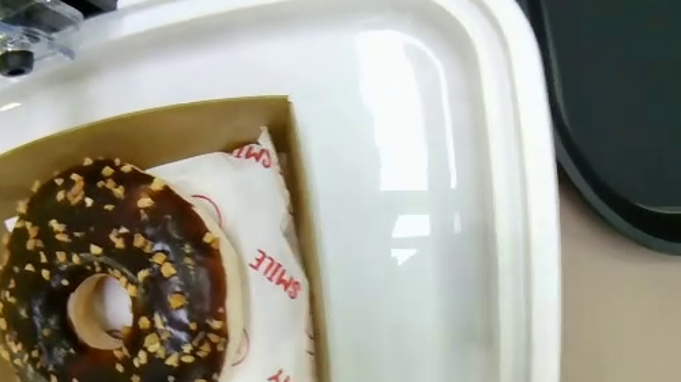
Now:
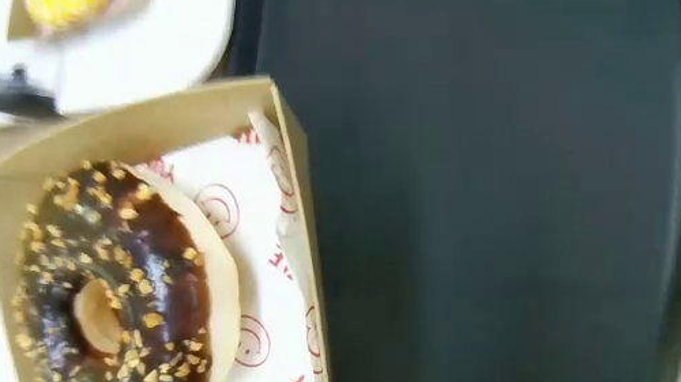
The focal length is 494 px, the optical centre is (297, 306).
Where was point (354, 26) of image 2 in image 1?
out of view
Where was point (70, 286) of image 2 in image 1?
moved
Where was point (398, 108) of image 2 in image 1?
out of view
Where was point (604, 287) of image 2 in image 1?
out of view
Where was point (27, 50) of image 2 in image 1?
out of view
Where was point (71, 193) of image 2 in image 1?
moved
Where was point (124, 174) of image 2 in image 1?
moved
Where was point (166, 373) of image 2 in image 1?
moved
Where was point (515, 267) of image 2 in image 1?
out of view
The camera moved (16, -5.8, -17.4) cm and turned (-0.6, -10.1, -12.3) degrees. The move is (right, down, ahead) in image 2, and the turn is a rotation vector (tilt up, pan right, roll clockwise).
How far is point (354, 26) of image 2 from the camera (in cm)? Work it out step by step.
In image 1: out of view, so can't triangulate
Depth by eye ≈ 24.4 cm
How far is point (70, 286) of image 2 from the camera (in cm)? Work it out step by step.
In image 1: it moved, so can't triangulate
Depth by eye ≈ 14.5 cm
